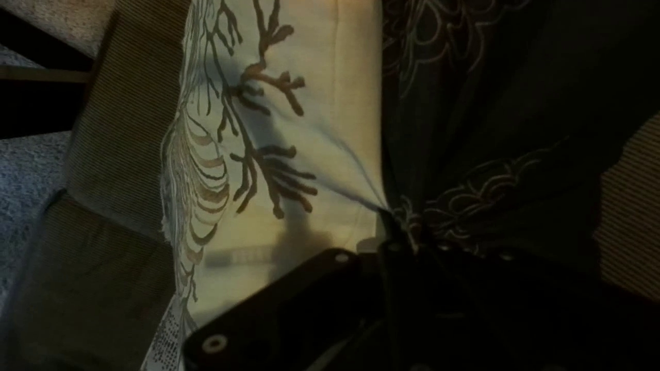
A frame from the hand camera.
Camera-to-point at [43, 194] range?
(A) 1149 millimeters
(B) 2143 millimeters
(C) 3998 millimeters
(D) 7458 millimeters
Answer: (A) 1149 millimeters
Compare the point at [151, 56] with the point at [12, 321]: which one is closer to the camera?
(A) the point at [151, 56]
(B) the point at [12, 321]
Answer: (A) the point at [151, 56]
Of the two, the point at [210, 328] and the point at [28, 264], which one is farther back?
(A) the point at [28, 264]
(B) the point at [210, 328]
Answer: (A) the point at [28, 264]
